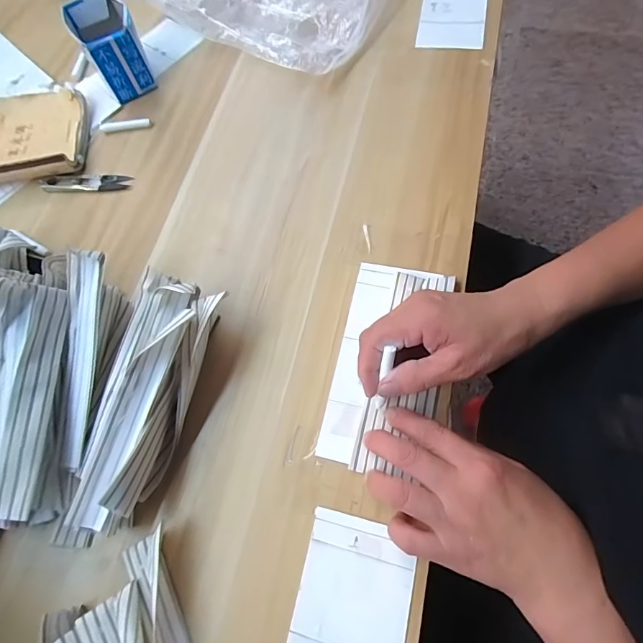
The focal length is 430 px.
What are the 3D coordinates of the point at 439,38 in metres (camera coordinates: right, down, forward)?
(0.137, -0.330, 0.498)

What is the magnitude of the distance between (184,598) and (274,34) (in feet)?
1.930

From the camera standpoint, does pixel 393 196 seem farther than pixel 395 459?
Yes

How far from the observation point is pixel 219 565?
0.317m

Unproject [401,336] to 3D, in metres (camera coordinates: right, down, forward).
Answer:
(0.057, 0.010, 0.304)

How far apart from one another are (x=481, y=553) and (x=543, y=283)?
18.6 centimetres

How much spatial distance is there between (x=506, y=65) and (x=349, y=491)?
164.5 centimetres

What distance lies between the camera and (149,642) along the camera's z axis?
29.2 centimetres

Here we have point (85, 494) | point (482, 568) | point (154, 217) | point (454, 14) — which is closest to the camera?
point (482, 568)

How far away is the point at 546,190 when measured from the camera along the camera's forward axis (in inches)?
49.55

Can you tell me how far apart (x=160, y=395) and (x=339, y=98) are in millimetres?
368

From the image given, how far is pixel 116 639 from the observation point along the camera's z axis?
291 millimetres

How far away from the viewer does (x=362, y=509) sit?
0.315 metres

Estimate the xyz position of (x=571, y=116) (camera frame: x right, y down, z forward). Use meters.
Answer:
(0.788, -0.645, 1.348)

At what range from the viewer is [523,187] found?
126.8 cm

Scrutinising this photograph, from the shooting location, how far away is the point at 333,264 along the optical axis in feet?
1.295

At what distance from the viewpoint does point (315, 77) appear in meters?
0.492

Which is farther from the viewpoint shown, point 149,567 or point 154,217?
point 154,217

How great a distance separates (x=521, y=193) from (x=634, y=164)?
0.344 meters

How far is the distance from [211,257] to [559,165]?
1277 mm

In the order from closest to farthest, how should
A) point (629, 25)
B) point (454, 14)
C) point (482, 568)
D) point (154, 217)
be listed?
point (482, 568) < point (154, 217) < point (454, 14) < point (629, 25)

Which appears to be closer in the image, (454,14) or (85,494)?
(85,494)

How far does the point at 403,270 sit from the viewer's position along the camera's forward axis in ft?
1.248
